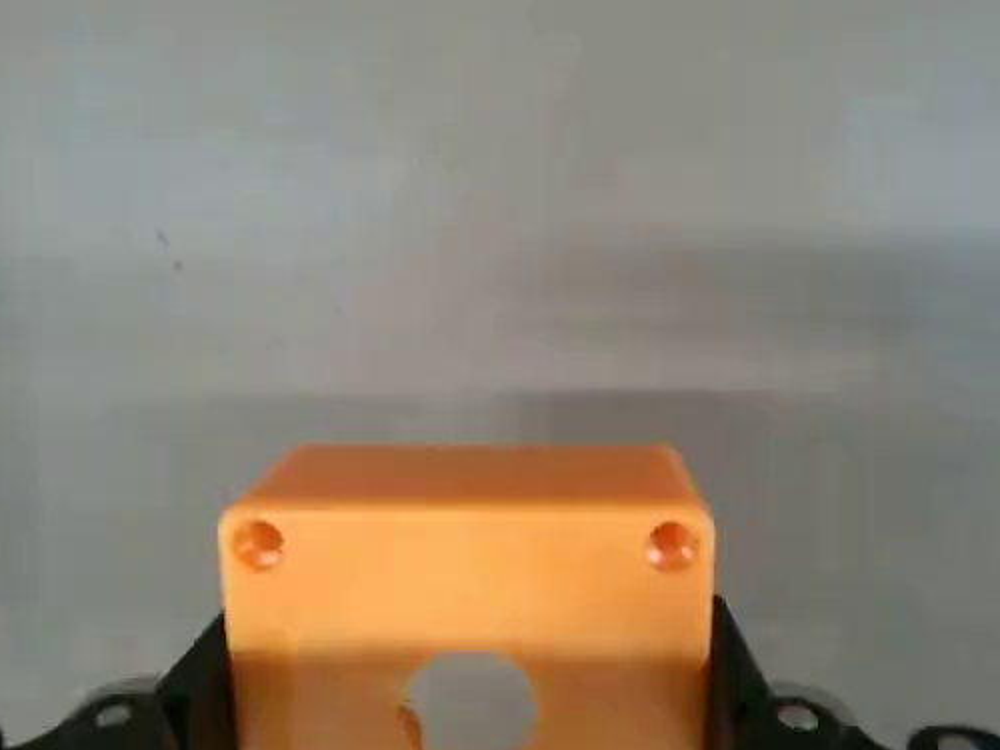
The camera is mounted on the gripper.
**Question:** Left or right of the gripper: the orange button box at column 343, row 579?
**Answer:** left

